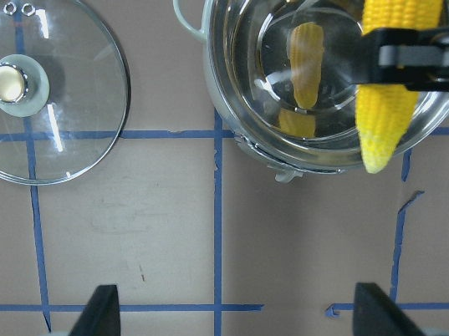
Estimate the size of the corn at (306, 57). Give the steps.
Physical size ≈ 9.3 cm
Endpoints: (306, 22), (306, 109)
Apparent size = 109 - 22 = 87 px
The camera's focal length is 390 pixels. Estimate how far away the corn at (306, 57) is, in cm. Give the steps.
Depth = focal length × physical size / apparent size = 390 × 9.3 / 87 = 41.7 cm
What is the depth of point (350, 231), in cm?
51.5
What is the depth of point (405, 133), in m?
0.363
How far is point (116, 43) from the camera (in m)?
0.471
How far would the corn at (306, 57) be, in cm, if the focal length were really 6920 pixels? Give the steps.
Depth = focal length × physical size / apparent size = 6920 × 9.3 / 87 = 739.7 cm
